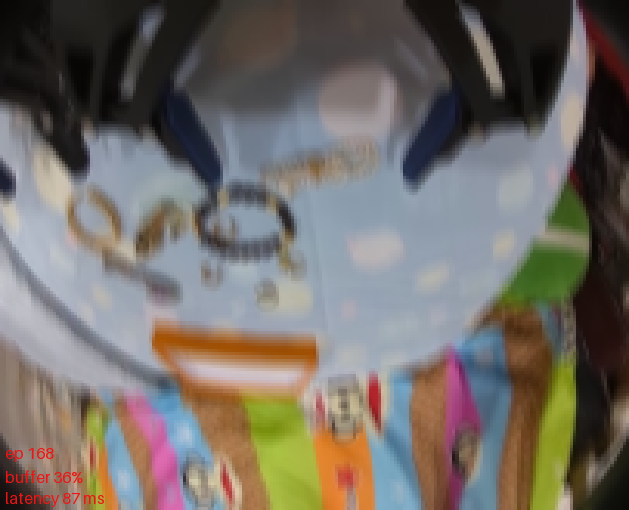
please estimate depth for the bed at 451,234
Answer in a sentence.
Seen from the camera, the bed at 451,234 lies at a depth of 18.4cm.
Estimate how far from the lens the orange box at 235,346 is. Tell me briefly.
The scene depth at the orange box at 235,346 is 25.6cm.
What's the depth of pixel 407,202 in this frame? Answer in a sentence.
From where the picture was taken, pixel 407,202 is about 16.0cm away.
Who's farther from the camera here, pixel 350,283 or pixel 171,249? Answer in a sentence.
From the camera's viewpoint, the farther of pixel 350,283 and pixel 171,249 is pixel 350,283.
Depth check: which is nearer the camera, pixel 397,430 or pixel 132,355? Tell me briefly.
Depth-wise, of pixel 397,430 and pixel 132,355, the nearer is pixel 132,355.
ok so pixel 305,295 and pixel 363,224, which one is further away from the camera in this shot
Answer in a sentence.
Seen from the camera, of pixel 305,295 and pixel 363,224 the further one is pixel 305,295.
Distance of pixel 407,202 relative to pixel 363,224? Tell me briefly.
The estimated distance from pixel 407,202 to pixel 363,224 is 3.6cm.
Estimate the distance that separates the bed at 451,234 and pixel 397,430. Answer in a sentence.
A string stretched from the bed at 451,234 to pixel 397,430 would measure 51.4cm.
